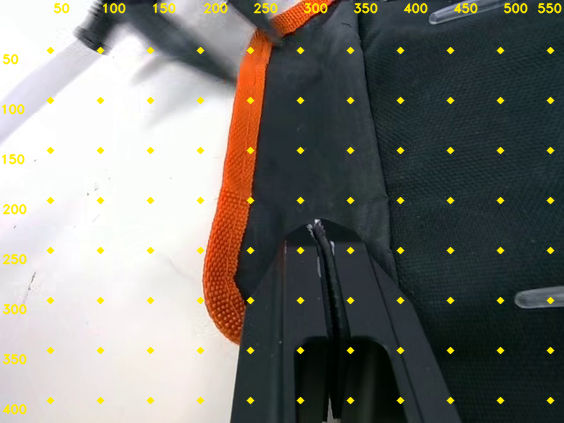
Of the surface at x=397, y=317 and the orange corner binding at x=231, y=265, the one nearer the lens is the surface at x=397, y=317.
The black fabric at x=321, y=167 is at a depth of 117 millimetres.
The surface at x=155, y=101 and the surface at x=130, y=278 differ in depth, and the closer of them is the surface at x=130, y=278.
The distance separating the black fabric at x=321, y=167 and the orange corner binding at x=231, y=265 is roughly 44 millimetres.
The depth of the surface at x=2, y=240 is 162 millimetres.
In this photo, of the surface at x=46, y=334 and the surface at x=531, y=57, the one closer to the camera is the surface at x=531, y=57.
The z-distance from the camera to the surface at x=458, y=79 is 105 millimetres.
